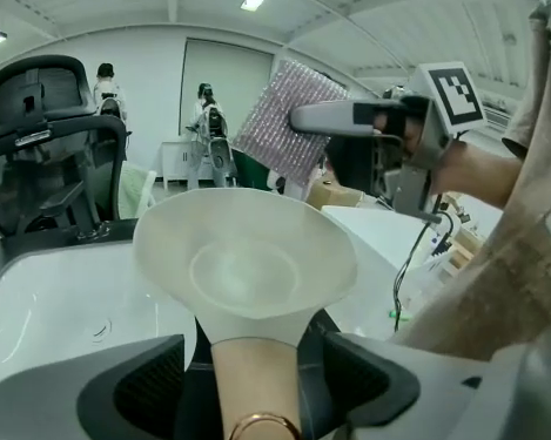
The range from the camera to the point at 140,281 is 0.7 feet.
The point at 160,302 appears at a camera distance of 0.6 feet.
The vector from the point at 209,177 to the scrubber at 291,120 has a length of 9.8 feet.
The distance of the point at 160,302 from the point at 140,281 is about 0.2 feet.
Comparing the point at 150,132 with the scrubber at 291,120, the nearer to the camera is the scrubber at 291,120.
